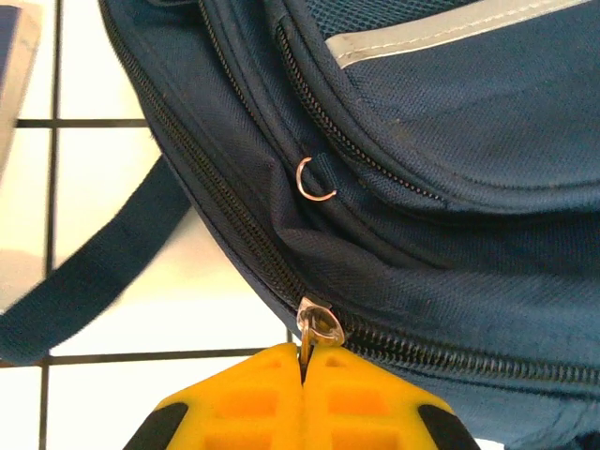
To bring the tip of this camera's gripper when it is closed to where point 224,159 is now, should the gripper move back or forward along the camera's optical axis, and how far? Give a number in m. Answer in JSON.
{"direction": "forward", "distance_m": 0.023}

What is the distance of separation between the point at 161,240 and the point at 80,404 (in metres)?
0.073

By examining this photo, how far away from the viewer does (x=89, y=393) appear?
0.490 ft

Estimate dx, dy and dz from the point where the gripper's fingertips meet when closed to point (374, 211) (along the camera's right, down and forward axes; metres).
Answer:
(0.022, -0.039, 0.023)

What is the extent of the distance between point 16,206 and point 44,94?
50 mm

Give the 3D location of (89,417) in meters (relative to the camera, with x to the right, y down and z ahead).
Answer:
(-0.084, 0.077, 0.148)

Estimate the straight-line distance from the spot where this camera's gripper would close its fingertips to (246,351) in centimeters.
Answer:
6.9

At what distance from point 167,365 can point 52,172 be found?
9.6 cm

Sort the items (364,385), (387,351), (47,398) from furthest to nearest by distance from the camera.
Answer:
(47,398), (387,351), (364,385)

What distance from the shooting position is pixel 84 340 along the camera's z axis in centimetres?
15.1

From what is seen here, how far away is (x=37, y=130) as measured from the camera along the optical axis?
0.158 meters

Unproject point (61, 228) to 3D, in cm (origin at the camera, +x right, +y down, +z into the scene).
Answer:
(-10.0, 0.0, 15.5)

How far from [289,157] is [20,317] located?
0.408 ft

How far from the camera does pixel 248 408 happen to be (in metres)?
0.072

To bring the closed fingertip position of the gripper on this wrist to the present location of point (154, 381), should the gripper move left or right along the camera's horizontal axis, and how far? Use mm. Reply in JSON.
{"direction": "left", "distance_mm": 61}

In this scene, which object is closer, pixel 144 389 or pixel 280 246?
pixel 280 246

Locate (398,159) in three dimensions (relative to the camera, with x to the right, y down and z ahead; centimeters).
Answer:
(2.9, -2.0, 10.8)

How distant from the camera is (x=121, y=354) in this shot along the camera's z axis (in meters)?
0.152

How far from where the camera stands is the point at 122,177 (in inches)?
6.26

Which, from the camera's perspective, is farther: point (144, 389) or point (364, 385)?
point (144, 389)

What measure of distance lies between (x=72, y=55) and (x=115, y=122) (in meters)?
0.036

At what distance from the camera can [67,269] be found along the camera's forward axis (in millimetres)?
150

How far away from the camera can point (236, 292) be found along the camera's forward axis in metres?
0.158

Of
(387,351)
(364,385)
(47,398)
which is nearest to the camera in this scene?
(364,385)

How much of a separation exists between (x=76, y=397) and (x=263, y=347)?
0.256 feet

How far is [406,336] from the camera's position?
9.8 cm
